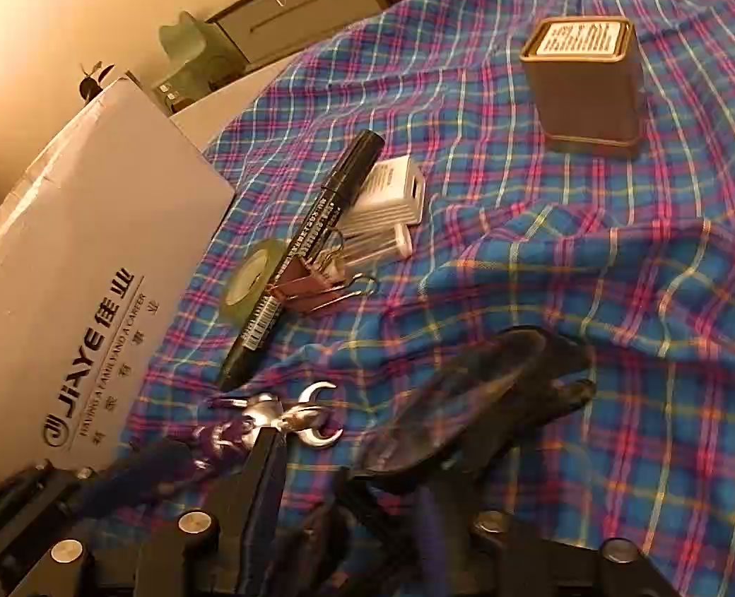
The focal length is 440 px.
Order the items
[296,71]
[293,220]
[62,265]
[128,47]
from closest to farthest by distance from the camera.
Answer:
[62,265], [293,220], [296,71], [128,47]

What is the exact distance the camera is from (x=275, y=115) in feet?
1.054

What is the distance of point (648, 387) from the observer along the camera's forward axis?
0.356 ft

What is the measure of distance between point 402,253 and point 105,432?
0.186 meters

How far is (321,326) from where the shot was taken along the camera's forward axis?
0.190 meters

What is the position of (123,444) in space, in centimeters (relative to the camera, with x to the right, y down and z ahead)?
(-13.7, 8.1, 20.8)

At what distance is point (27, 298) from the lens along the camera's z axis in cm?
16.5

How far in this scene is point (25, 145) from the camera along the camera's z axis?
2675 mm

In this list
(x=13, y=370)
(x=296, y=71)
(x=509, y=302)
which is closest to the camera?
(x=509, y=302)

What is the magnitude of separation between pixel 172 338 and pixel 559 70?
234 millimetres

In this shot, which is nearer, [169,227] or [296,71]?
[169,227]

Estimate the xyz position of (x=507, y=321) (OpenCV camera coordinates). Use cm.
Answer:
(4.5, 0.7, 13.5)

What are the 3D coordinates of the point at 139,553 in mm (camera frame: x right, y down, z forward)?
(-40, 45, 60)

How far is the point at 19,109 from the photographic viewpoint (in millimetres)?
2297

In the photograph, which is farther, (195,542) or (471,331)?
(471,331)

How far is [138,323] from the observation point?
0.226 metres

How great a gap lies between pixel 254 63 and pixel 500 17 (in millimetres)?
1538

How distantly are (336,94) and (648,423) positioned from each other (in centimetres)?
29.6

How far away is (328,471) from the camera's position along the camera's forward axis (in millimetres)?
147

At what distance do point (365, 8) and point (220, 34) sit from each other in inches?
35.46

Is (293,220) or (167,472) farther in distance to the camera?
(293,220)

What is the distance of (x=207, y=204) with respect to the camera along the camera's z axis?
0.276 meters

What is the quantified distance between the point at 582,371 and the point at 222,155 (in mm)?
308
